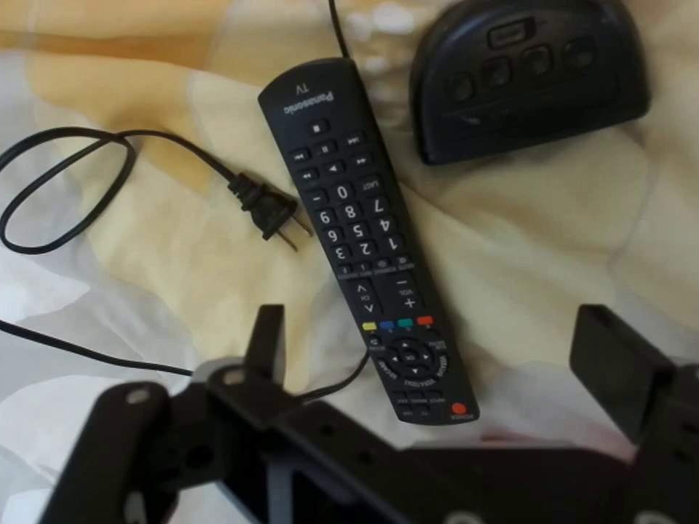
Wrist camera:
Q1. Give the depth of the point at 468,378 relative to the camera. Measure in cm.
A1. Roughly 29.4 cm.

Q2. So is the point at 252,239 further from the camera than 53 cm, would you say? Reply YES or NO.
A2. NO

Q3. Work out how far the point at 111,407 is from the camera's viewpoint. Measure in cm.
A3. Its depth is about 10.1 cm.

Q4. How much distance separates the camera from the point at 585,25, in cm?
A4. About 21.0 cm.

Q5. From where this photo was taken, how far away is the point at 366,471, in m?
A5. Somewhere near 0.081 m.

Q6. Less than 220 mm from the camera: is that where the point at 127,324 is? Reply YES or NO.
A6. NO

